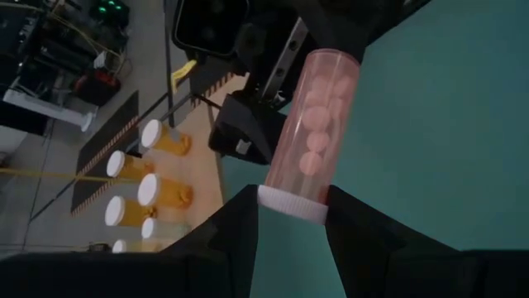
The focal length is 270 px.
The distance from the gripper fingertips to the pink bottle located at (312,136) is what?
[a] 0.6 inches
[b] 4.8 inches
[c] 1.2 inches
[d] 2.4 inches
[c] 1.2 inches
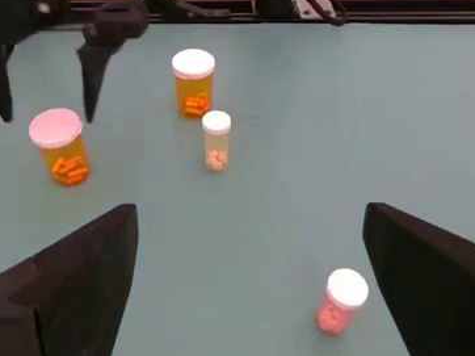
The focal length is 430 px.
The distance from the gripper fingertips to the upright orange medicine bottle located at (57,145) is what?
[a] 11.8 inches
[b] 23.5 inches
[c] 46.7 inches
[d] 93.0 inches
[a] 11.8 inches
